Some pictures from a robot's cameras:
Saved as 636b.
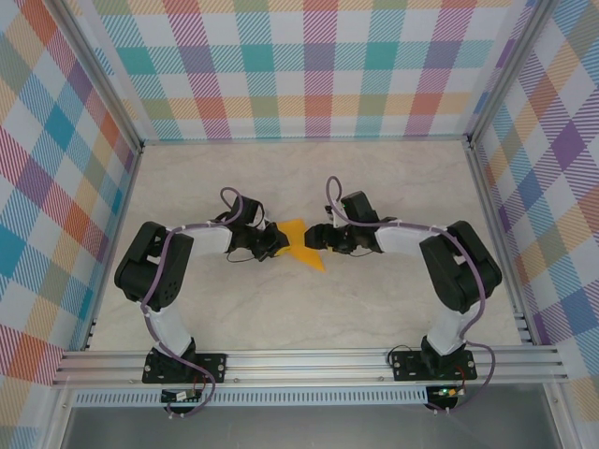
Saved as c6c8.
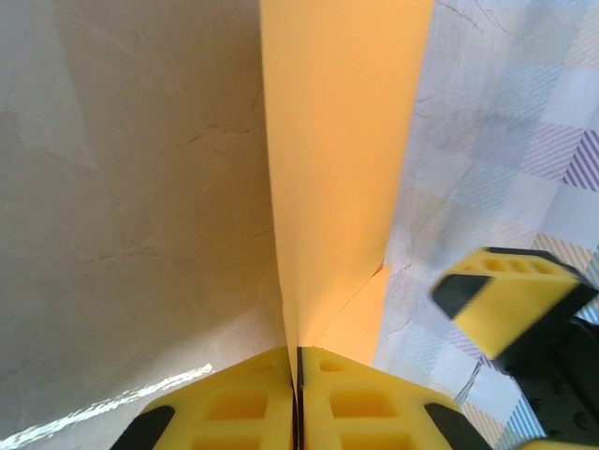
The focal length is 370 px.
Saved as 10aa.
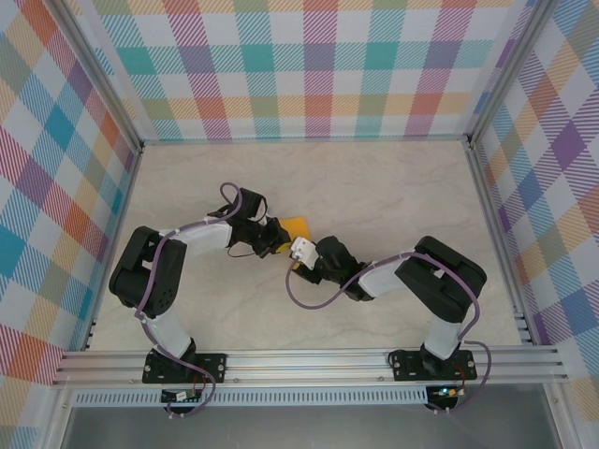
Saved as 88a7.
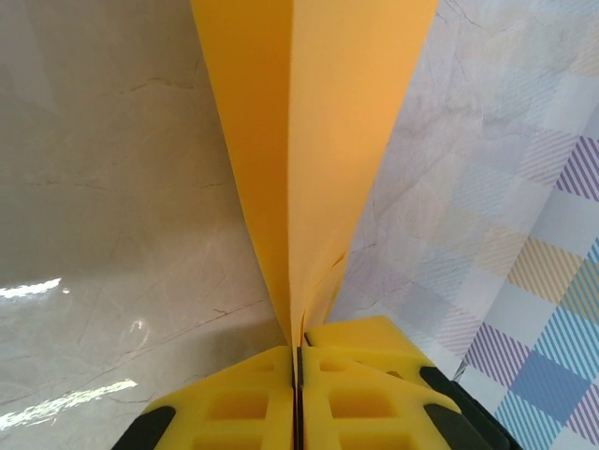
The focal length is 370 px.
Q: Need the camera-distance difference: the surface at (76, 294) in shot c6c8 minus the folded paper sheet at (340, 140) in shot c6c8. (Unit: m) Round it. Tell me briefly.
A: About -0.04 meters.
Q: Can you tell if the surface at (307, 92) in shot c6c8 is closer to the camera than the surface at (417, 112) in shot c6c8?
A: Yes
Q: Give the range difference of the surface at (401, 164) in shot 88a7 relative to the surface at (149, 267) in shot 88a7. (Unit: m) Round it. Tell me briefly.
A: 0.08 meters farther.
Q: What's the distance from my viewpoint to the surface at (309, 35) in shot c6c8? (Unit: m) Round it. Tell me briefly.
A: Roughly 0.08 meters from the viewpoint.
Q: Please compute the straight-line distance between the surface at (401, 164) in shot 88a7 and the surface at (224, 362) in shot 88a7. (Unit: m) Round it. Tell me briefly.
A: Close to 0.12 meters.
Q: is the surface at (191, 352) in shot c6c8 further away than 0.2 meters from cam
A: No
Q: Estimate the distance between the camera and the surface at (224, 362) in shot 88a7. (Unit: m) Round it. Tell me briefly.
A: Depth: 0.15 meters.
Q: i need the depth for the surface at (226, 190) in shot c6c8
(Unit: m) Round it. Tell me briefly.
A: Close to 0.08 meters.
